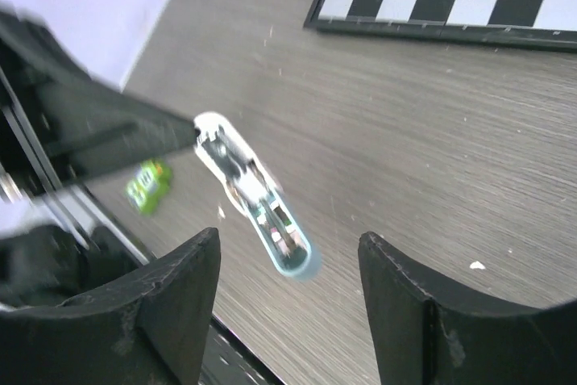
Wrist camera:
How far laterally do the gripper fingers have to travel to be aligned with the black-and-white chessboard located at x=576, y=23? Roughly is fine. Probably 225 mm right.
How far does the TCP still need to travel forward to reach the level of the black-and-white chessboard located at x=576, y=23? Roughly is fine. Roughly 197 mm.
